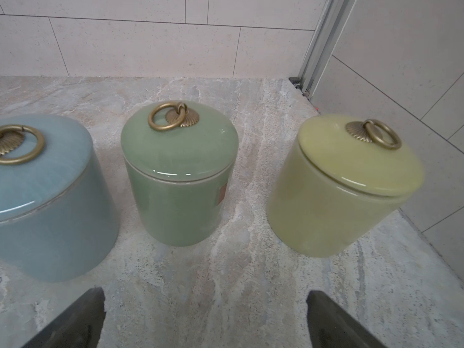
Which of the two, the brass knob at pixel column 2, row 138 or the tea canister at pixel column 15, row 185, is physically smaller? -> brass knob
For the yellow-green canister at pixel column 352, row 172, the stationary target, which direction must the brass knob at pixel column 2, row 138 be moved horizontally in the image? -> right
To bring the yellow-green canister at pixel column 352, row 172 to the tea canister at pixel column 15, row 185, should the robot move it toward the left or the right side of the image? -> left
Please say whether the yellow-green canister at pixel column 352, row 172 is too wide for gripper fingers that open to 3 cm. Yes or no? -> Yes.
